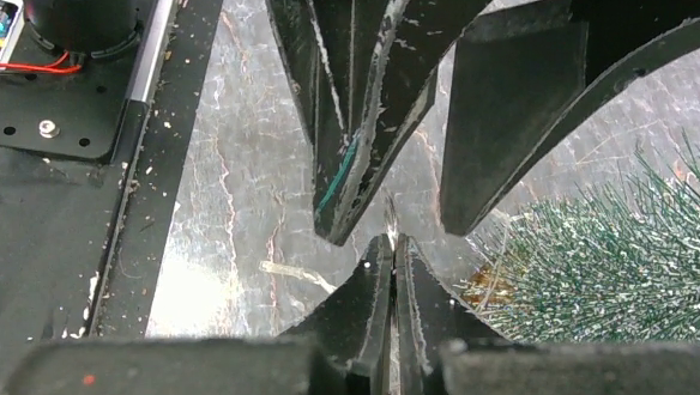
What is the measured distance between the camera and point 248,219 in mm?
351

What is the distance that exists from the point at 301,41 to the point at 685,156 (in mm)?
476

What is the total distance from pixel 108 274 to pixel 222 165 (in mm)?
97

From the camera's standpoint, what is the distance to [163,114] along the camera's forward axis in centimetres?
37.2

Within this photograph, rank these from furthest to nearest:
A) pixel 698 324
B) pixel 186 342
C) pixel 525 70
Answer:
1. pixel 698 324
2. pixel 525 70
3. pixel 186 342

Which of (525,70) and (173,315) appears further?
(173,315)

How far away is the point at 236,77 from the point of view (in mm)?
392

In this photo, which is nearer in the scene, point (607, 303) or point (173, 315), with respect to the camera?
point (607, 303)

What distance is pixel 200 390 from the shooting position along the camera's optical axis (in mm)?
33

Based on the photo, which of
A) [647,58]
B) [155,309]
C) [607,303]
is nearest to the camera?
[647,58]

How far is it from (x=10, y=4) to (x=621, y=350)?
0.443 metres

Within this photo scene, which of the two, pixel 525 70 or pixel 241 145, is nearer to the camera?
pixel 525 70

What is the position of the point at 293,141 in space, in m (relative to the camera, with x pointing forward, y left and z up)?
(0.381, 0.040, 0.041)

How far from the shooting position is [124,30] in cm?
35.6

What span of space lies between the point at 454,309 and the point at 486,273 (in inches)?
10.28

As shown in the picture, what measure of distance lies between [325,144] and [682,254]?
0.483 feet

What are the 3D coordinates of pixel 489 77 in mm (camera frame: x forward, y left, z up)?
(161, -45, 38)

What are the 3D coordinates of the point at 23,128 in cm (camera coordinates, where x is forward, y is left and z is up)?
(33.0, 19.6, 4.2)

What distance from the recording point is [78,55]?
0.352 metres

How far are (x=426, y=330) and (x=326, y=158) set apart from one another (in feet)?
0.255

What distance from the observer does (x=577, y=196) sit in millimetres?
425

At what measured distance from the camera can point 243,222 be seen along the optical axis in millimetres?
350

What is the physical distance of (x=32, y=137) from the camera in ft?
1.082
